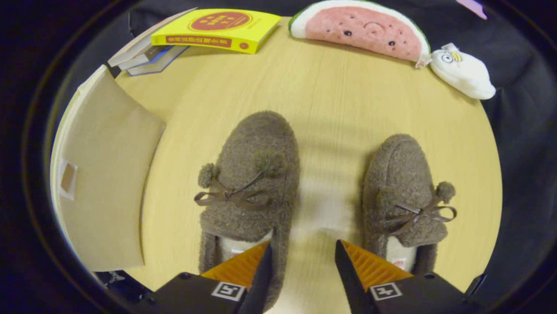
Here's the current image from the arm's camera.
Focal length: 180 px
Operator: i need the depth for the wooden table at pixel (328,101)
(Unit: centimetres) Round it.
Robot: Around 24 cm.
